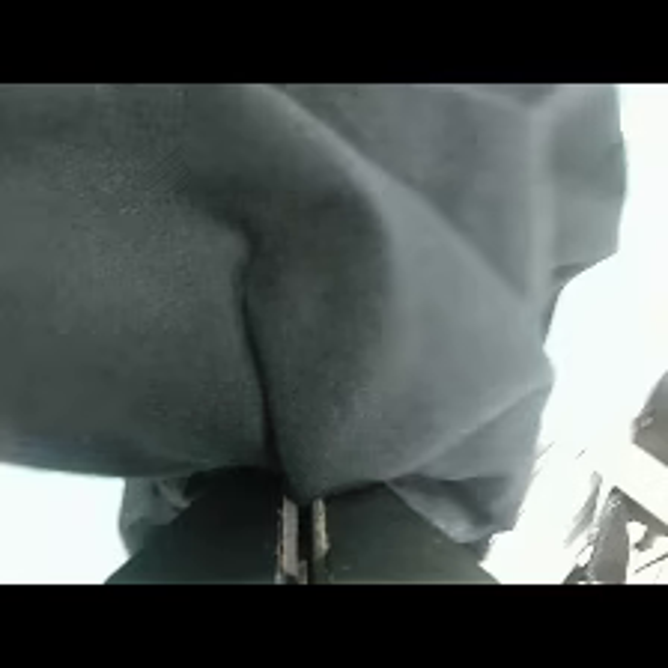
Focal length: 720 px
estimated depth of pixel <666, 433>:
56.3 cm
